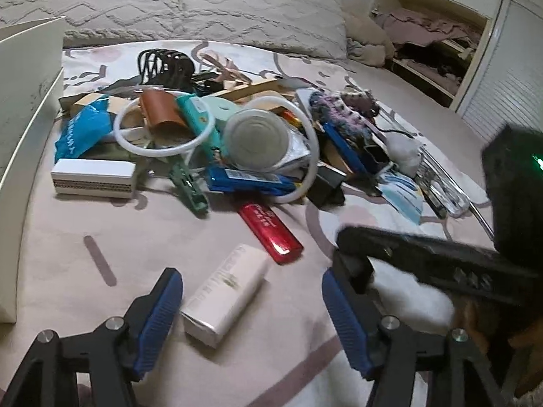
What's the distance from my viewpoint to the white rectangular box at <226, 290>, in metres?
about 0.113 metres
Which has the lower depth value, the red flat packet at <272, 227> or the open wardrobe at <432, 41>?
the red flat packet
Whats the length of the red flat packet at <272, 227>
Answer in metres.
about 0.055 metres
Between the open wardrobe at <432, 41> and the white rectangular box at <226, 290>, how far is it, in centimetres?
about 152.4 centimetres
